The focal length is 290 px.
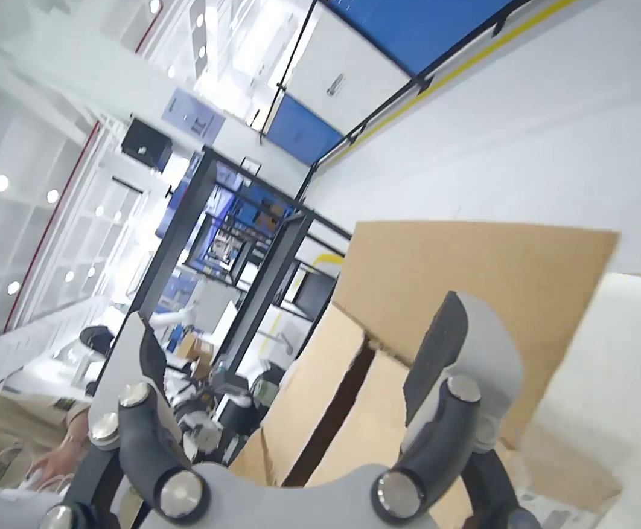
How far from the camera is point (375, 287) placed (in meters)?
0.332

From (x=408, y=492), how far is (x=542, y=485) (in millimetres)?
179

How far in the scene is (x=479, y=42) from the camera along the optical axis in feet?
7.145

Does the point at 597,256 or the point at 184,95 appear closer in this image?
the point at 597,256

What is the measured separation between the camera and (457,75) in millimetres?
2230

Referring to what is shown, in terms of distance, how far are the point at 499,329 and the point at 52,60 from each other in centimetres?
447.4

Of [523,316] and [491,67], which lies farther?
[491,67]

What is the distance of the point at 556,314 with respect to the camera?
15.5cm

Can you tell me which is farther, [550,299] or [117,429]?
[550,299]

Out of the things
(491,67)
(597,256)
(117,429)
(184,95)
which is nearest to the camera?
(117,429)

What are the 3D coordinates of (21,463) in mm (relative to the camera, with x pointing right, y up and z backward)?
(-781, -516, -635)

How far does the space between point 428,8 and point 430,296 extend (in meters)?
2.560

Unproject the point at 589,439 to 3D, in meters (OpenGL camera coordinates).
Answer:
(0.228, -0.147, -0.234)

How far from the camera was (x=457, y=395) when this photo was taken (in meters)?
0.072

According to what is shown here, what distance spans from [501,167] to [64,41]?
167.63 inches

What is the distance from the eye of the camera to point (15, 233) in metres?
3.594

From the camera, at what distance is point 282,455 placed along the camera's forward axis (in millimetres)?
343

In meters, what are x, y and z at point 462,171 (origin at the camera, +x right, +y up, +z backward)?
(0.763, 0.489, -1.643)

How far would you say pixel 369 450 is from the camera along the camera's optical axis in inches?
8.74

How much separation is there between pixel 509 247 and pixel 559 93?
1618mm

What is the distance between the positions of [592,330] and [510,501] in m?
0.299

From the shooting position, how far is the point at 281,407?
409 mm

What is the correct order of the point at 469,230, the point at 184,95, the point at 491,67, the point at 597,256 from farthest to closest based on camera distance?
the point at 184,95, the point at 491,67, the point at 469,230, the point at 597,256
